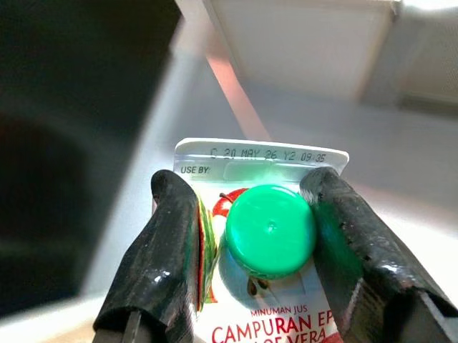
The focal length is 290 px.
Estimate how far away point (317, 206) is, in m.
0.09
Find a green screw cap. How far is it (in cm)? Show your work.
Pixel: (270, 234)
Endpoints: (270, 185), (270, 279)
Apparent span = 279 - 185 = 94 px
Physical span ≈ 2.7 cm
Depth = focal length * physical span / apparent span = 290 * 2.7 / 94 = 8.3 cm
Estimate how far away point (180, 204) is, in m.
0.08
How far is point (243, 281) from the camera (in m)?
0.09
